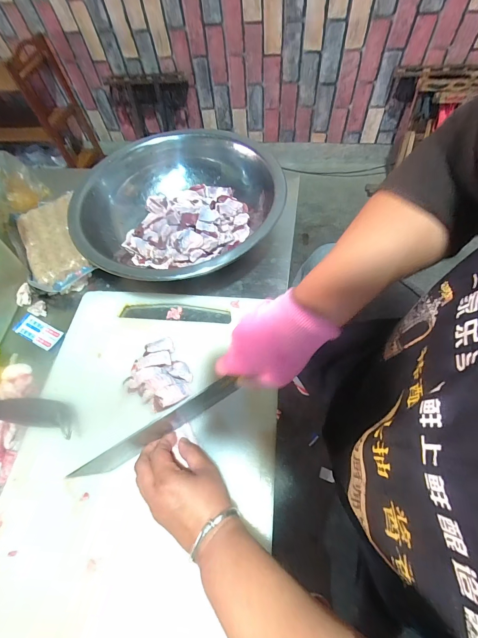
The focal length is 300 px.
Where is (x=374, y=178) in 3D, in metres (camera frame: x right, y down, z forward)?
(0.515, -0.535, 1.127)

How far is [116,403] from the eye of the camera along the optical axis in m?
0.39

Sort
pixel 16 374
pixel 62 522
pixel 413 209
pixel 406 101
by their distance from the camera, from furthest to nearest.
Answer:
pixel 406 101, pixel 16 374, pixel 62 522, pixel 413 209

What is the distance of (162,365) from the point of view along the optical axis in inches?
15.77

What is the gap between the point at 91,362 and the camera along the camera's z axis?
41.8cm

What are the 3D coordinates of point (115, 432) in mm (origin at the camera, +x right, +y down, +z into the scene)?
(-155, 142, 371)

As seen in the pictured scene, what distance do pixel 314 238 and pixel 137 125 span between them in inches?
33.20

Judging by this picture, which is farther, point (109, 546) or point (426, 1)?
point (426, 1)

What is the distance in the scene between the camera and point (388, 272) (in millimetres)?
254

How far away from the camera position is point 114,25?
35.14 inches

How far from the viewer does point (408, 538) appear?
0.606ft

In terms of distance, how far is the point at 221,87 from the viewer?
3.333ft

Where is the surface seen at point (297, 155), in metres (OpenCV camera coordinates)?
(0.238, -0.660, 1.197)

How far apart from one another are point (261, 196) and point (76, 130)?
1.11 meters

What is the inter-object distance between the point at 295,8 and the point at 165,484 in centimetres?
112.3

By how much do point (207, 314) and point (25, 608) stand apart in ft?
1.24

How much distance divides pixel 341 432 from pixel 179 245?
13.74 inches

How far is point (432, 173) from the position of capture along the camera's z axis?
0.788ft

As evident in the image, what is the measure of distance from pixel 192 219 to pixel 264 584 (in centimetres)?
46.3

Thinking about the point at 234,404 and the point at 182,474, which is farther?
the point at 234,404

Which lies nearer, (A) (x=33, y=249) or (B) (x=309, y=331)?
(B) (x=309, y=331)

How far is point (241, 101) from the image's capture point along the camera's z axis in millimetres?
1043

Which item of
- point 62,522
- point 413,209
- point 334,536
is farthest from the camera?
point 334,536
